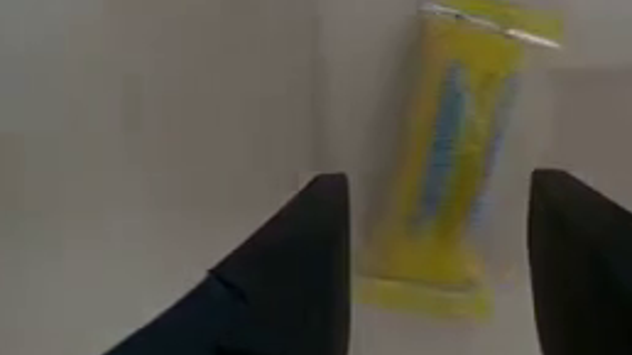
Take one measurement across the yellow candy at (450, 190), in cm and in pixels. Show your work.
Actual span ≈ 6.1 cm
Endpoints: (422, 309), (495, 2)
Span in the image = √((495 - 422)² + (309 - 2)²) = 316 px
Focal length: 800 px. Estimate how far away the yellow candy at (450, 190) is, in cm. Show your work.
Depth = focal length · actual span / span in the image = 800 · 6.1 / 316 = 15.4 cm
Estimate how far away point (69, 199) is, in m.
0.145
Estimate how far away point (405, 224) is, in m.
0.152
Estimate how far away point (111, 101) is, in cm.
14.5
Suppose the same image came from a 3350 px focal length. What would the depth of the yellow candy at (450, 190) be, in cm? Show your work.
Depth = focal length · actual span / span in the image = 3350 · 6.1 / 316 = 64.7 cm
